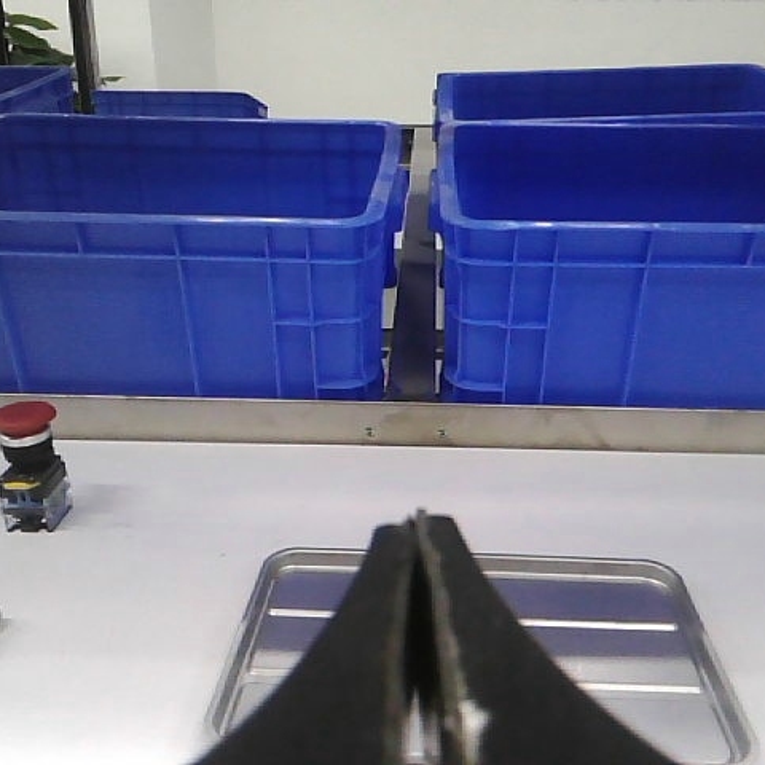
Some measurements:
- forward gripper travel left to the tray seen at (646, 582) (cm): 28
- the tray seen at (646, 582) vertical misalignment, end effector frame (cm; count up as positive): -20
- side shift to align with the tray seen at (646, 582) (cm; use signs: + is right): +13
